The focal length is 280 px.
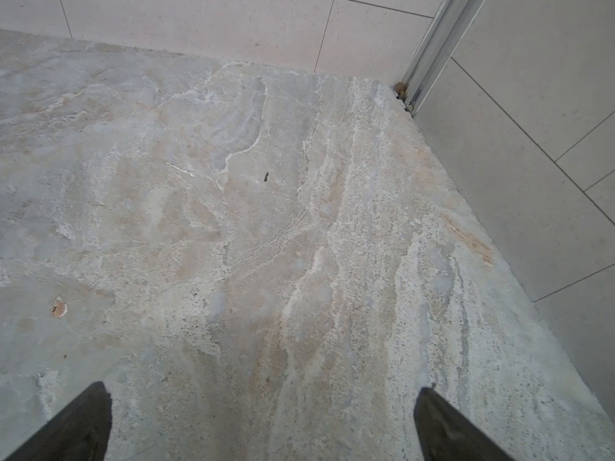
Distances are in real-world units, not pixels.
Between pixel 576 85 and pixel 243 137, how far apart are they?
0.989 feet

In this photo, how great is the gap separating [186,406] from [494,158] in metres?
0.38

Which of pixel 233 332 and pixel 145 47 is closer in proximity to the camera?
pixel 233 332

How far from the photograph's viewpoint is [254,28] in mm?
345

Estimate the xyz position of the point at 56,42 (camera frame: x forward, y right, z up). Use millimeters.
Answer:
(294, -291, 204)

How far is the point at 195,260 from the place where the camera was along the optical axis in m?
0.19

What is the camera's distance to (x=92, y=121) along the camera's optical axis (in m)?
0.24

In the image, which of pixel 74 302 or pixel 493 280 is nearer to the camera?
pixel 74 302

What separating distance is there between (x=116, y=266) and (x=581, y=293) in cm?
38.0

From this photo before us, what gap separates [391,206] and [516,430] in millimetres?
168

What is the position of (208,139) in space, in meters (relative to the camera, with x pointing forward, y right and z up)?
(0.261, -0.096, 0.082)

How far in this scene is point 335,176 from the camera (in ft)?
0.90

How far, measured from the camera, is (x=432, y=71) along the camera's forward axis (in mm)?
408

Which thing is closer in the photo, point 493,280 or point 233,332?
point 233,332

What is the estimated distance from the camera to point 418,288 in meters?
0.22

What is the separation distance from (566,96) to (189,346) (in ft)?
1.22

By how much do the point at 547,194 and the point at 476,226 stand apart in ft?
0.27

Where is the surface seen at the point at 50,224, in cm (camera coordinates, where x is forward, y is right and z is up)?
(17.3, -17.6, 0.4)

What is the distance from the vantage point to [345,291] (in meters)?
0.20

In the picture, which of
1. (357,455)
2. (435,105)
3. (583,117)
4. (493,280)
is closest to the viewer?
(357,455)

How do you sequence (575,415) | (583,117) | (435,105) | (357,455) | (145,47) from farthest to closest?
(435,105) > (145,47) > (583,117) > (575,415) > (357,455)

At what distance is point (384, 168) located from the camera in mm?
303

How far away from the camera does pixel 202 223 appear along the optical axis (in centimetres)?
20.5
